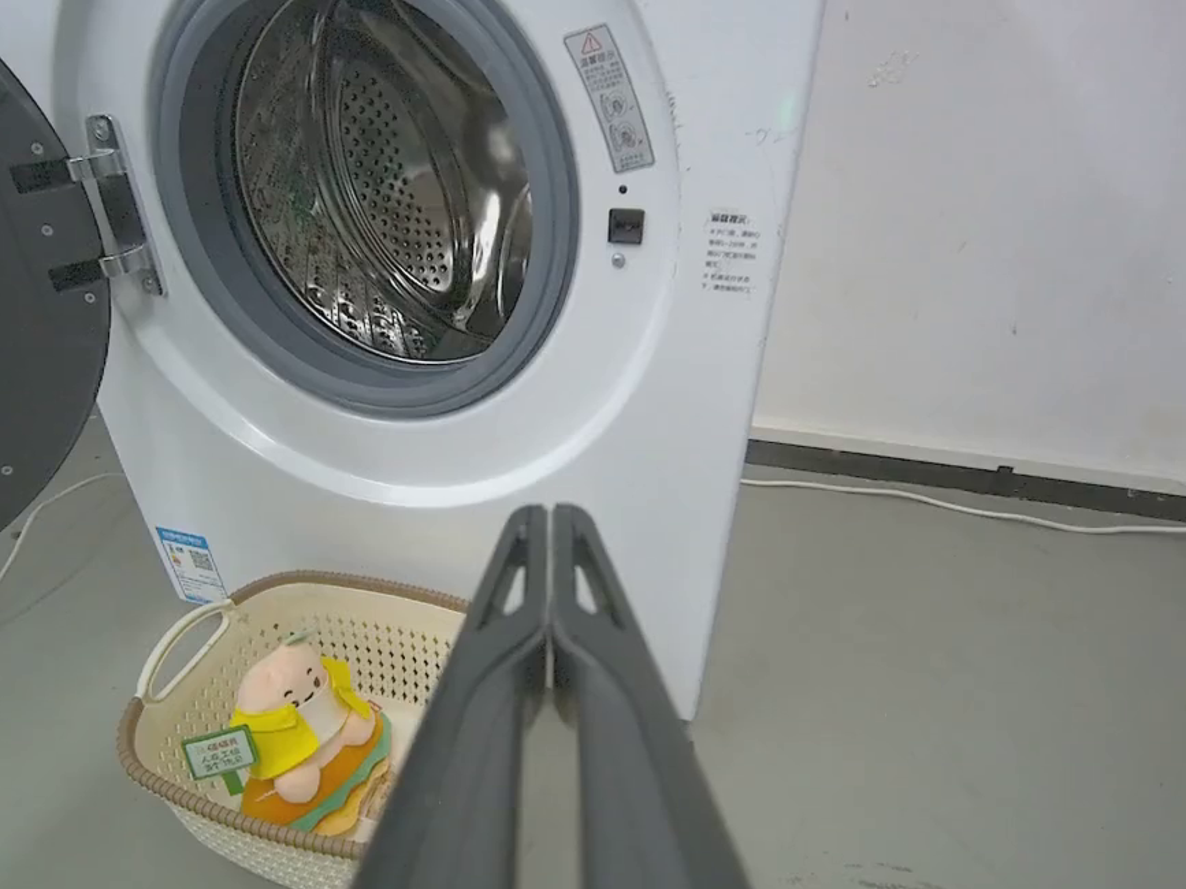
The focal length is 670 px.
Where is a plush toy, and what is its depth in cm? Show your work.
Location: (320, 729)
Endpoints: (234, 714), (385, 752)
Apparent size = √((385 - 234)² + (752 - 714)²) = 156 px
Real size ≈ 13.9 cm
Depth = focal length · real size / apparent size = 670 · 13.9 / 156 = 59.7 cm
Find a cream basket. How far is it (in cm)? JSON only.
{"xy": [380, 624], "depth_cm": 64.9}
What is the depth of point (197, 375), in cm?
61.2
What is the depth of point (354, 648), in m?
0.670
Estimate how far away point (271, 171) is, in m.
0.625
